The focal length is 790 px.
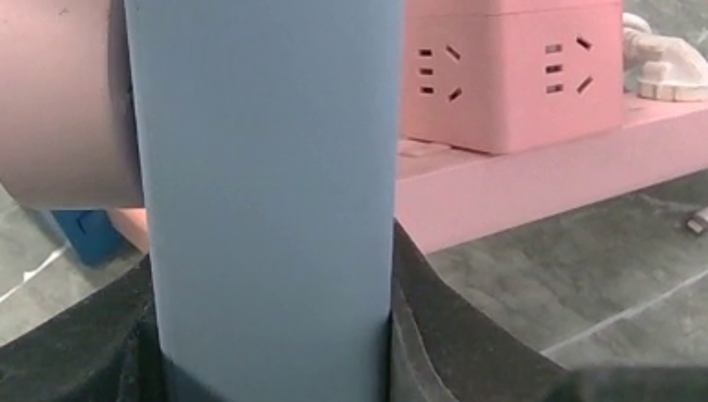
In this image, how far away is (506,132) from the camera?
235 millimetres

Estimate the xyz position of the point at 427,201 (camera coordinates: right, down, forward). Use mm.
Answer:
(22, 0, 237)

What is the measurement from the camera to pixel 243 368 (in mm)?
93

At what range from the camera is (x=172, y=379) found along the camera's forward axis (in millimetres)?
93

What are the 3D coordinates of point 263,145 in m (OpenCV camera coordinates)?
(-0.009, -0.006, 0.081)

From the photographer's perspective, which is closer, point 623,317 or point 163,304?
point 163,304

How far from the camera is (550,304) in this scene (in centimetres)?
32.9

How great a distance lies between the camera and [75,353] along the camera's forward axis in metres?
0.082

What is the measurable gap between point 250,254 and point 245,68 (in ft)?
0.069

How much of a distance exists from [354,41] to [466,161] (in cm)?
16.8

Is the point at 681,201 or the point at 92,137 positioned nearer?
the point at 92,137

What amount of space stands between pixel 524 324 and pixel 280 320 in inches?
9.79

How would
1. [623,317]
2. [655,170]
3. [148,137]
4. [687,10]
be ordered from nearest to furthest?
[148,137] → [655,170] → [623,317] → [687,10]

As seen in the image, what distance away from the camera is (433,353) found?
84 millimetres

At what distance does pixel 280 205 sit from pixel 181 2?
2.3 cm

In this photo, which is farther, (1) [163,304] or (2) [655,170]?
(2) [655,170]

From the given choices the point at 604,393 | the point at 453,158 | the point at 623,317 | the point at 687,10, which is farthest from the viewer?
the point at 687,10

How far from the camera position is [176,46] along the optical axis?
0.076 meters

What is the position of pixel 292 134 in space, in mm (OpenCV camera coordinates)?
(-6, -7, 81)

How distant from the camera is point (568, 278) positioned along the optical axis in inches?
13.17

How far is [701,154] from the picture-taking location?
0.295 meters

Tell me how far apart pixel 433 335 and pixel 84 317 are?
4.1 cm
